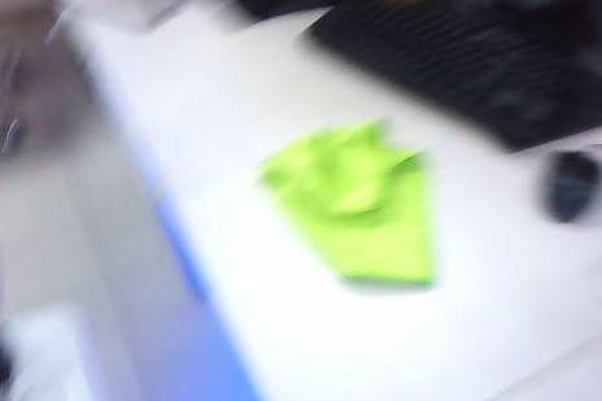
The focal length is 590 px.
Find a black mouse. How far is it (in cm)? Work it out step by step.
Pixel: (575, 173)
Endpoints: (547, 180), (596, 193)
Apparent size = √((596 − 547)² + (193 − 180)²) = 51 px
Real size ≈ 5.0 cm
Depth = focal length × real size ÷ apparent size = 590 × 5.0 ÷ 51 = 57.8 cm
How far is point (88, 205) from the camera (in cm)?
167.5
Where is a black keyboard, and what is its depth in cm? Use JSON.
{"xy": [502, 68], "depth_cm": 73.2}
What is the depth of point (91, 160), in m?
1.803
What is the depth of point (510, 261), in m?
0.589
